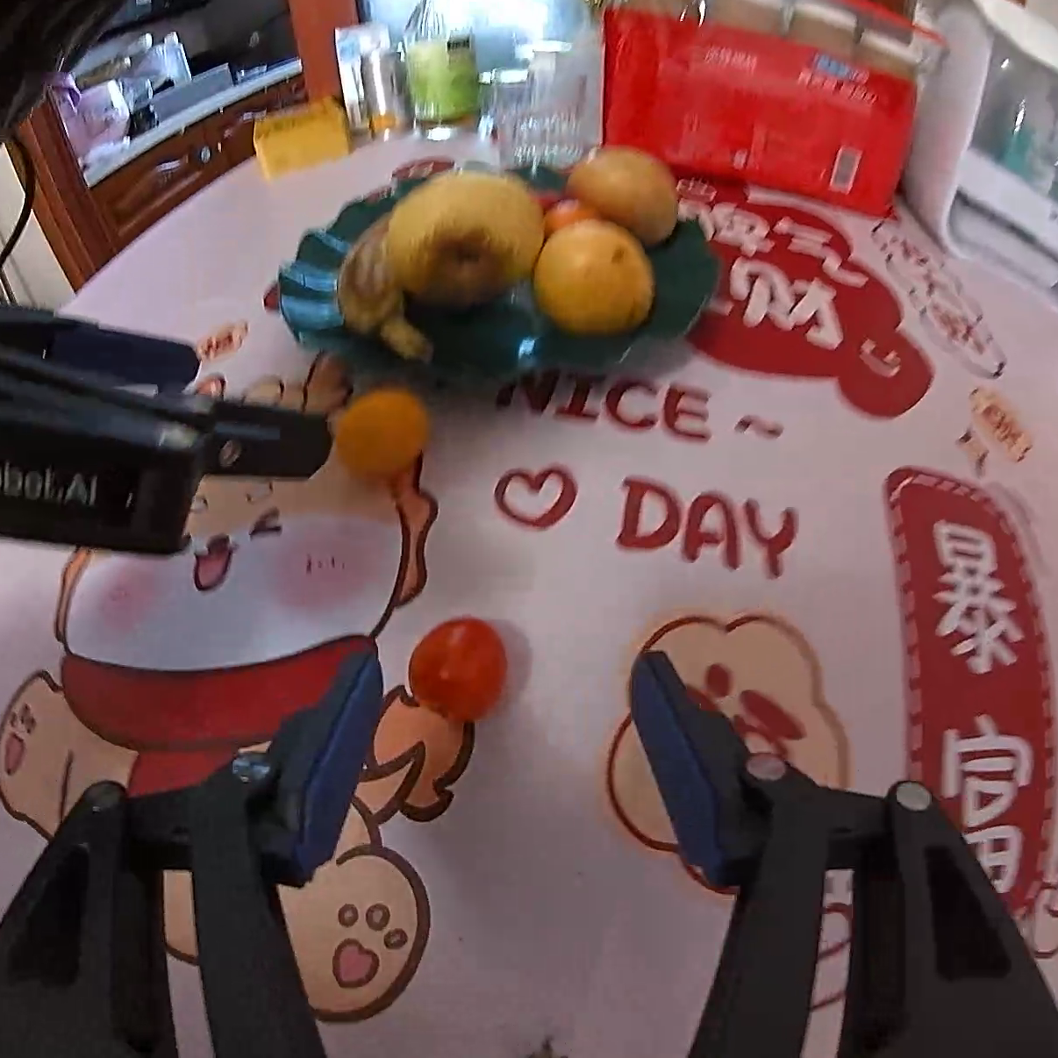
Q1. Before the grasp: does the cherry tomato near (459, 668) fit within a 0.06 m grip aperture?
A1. yep

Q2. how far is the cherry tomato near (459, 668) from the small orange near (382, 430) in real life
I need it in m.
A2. Straight line: 0.092 m.

